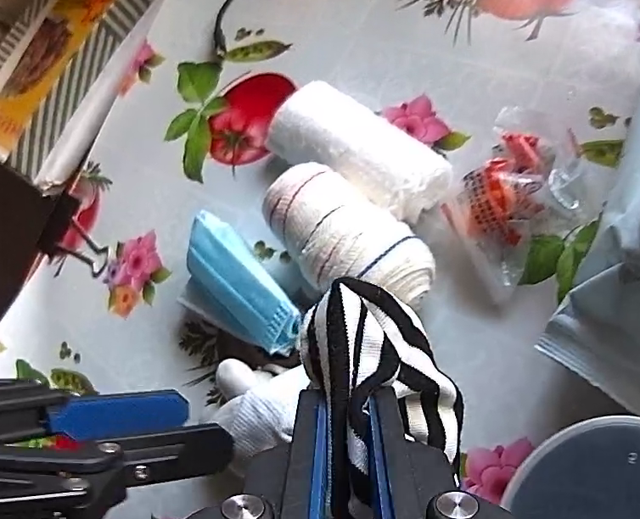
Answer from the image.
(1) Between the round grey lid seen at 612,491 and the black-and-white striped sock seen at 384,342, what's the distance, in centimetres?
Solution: 8.5 centimetres
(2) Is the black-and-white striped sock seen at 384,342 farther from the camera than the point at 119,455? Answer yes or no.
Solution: No
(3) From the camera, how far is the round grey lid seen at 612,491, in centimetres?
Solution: 12.4 centimetres
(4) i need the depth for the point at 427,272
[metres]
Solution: 0.207 metres
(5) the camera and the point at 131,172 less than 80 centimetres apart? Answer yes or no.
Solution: Yes
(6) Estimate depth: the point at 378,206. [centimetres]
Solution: 23.3 centimetres
